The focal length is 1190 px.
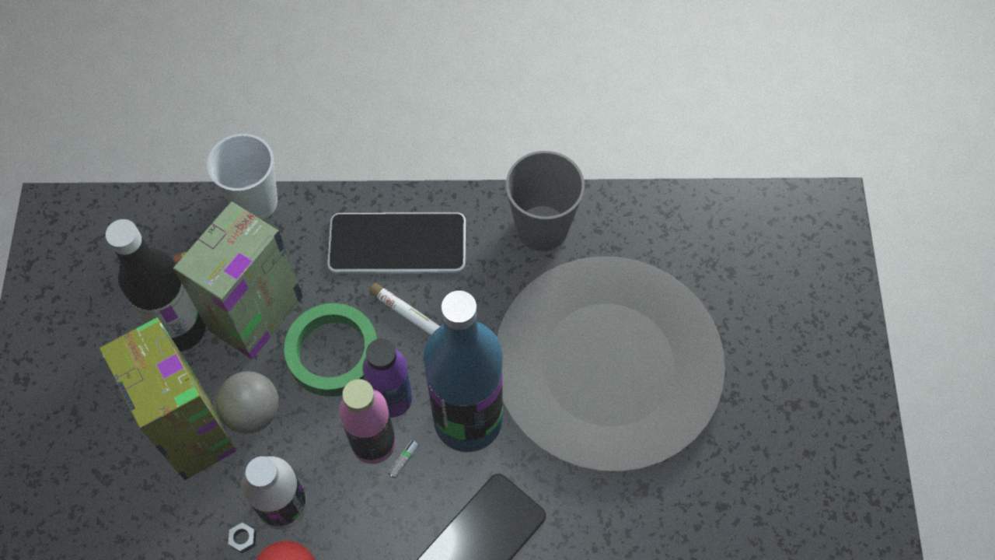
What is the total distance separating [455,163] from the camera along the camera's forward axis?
2.18 m

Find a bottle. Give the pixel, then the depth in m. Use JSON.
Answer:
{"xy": [154, 285], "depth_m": 1.208}

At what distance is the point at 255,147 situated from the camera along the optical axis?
4.499ft

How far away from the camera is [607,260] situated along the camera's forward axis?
1.37 meters

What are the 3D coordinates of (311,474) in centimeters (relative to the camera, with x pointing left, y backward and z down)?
(20.1, -128.0, 20.9)

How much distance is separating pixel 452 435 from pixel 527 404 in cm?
9.9

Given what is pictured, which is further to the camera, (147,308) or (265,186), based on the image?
(265,186)

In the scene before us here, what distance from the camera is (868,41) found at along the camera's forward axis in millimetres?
2292

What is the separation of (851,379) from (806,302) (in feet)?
0.34

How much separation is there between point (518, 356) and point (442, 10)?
1.18 meters

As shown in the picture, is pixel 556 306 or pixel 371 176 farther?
pixel 371 176

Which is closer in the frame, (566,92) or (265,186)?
(265,186)

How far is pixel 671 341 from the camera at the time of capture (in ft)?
4.40

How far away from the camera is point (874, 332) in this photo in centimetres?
134.9

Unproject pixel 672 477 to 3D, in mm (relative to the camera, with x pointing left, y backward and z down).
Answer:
(-189, -1277, 212)

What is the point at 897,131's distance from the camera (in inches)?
86.71

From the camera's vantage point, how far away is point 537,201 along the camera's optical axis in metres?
1.41

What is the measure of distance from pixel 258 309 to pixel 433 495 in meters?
0.28
